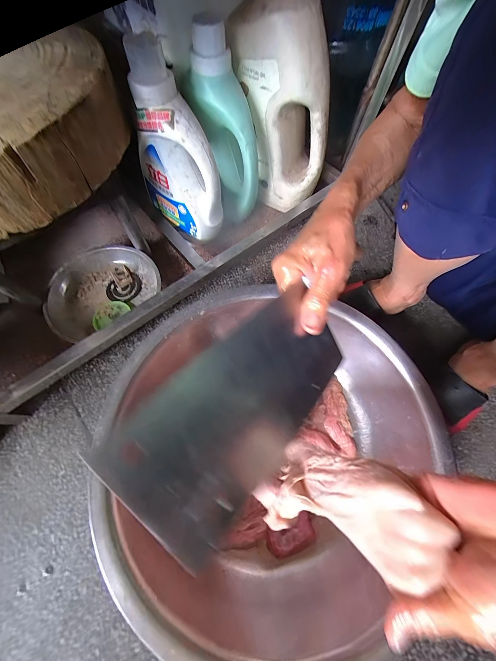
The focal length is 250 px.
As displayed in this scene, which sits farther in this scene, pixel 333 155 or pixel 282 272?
pixel 333 155

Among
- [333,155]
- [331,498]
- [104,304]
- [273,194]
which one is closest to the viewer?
[331,498]

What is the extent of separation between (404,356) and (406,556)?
242 millimetres

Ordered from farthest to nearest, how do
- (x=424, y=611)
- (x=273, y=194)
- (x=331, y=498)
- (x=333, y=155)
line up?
(x=333, y=155)
(x=273, y=194)
(x=331, y=498)
(x=424, y=611)

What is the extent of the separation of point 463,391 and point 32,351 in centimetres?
74.7

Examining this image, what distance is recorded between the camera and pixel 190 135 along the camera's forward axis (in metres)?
0.354

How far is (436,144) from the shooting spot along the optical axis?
198 mm

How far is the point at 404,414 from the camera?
358 millimetres

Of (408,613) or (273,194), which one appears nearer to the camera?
(408,613)

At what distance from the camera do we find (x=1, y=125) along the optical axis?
260 mm

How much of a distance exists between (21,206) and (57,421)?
12.93 inches

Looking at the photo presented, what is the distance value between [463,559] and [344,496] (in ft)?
0.254

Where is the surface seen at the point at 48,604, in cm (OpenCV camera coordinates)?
(-26.6, 36.5, 33.1)

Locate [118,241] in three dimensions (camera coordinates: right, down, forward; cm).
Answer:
(-30.5, -21.0, 58.3)

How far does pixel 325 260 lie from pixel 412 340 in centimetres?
40.7

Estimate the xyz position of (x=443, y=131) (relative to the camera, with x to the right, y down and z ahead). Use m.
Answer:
(0.150, -0.153, 0.190)

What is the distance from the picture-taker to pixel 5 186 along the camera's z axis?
27.0 centimetres

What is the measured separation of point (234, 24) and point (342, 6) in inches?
12.49

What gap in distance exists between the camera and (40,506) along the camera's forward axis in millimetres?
372

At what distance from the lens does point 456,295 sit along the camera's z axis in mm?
386

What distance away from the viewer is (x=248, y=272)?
0.544 metres

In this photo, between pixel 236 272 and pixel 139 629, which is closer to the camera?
pixel 139 629

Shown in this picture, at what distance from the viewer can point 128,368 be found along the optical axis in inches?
12.98
